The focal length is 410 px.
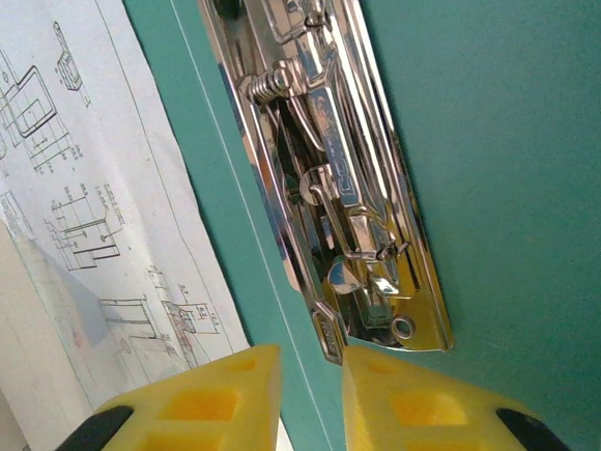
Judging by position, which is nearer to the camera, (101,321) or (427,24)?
(427,24)

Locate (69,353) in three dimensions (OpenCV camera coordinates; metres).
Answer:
(-0.158, 0.087, 0.281)

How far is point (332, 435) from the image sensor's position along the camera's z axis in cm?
13.2

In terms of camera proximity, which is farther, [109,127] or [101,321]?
[101,321]

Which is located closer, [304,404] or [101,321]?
[304,404]

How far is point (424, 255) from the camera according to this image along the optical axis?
0.285ft

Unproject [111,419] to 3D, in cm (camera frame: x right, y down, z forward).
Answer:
(-2.8, 2.9, 6.1)

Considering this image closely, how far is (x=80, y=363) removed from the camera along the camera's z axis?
0.903 ft

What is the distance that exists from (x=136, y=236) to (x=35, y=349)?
9.79 inches

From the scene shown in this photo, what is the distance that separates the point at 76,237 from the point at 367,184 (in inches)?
6.85

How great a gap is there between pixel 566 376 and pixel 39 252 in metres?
0.271

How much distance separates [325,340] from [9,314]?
1.163 ft

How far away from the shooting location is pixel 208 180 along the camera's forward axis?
12.6 centimetres

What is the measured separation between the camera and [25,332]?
0.339m

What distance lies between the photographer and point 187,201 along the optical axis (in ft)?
0.447

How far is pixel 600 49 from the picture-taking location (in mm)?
59

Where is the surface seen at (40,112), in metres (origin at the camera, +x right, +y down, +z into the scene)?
(-0.116, -0.050, 0.181)

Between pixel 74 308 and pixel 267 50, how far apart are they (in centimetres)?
22.0

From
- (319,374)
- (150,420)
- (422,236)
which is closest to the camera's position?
(150,420)

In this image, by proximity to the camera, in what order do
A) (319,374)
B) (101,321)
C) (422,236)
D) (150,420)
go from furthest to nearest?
(101,321)
(319,374)
(422,236)
(150,420)

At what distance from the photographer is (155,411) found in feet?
0.209

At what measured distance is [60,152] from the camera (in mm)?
182

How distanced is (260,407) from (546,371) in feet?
0.191
